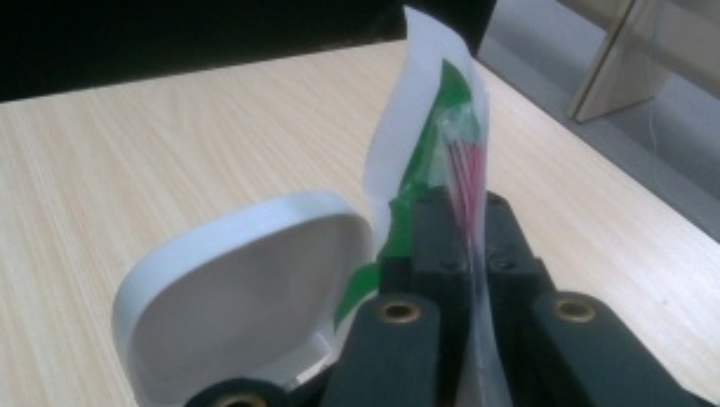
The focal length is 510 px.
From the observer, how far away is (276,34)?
2.596ft

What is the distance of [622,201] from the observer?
452mm

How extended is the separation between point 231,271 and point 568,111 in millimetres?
1773

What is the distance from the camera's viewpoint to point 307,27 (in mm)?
819

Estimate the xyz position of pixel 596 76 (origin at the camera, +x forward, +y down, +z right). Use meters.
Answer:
(1.550, -0.403, 0.750)

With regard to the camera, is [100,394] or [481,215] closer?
[481,215]

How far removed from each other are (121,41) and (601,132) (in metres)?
1.591

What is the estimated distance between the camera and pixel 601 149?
1.675 metres

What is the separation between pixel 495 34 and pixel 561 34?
0.925 ft

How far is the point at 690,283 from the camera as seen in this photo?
38.8cm

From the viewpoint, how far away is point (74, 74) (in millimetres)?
647

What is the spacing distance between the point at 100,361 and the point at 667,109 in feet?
7.267

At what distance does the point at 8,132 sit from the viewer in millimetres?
395

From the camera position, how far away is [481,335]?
0.078 metres

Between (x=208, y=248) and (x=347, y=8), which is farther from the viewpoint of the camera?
(x=347, y=8)

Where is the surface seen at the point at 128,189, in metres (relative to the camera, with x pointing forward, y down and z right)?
(0.373, -0.010, -0.161)

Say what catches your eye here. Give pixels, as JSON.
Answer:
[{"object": "pouch", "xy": [443, 132]}]

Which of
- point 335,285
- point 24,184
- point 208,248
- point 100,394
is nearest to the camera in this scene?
point 208,248
